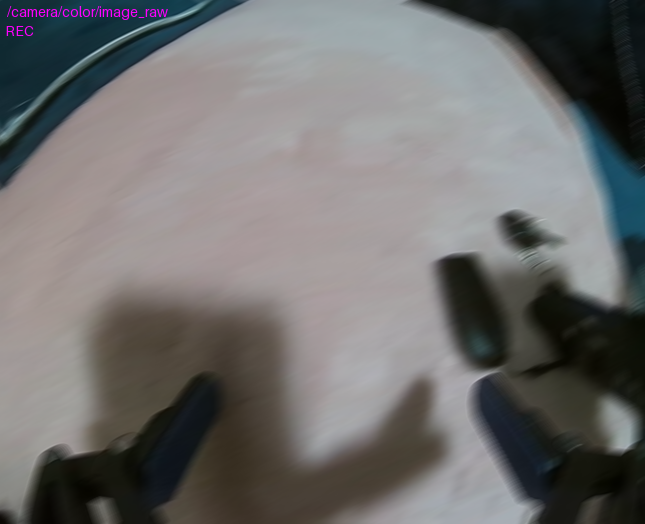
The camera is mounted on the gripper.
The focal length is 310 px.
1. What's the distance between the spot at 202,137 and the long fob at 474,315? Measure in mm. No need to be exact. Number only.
161
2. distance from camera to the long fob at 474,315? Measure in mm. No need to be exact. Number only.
119
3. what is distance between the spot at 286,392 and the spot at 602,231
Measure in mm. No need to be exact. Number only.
274
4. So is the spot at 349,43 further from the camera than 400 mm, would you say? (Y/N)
N
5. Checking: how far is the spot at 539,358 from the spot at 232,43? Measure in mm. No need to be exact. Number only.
304
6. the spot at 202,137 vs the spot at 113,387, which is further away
spot at 202,137
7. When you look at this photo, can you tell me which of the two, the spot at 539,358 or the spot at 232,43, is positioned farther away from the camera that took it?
spot at 232,43
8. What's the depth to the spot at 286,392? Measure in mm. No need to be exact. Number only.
108
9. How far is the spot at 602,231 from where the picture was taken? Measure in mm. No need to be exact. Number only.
181
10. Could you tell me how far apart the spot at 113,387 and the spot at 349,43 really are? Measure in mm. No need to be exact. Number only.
285
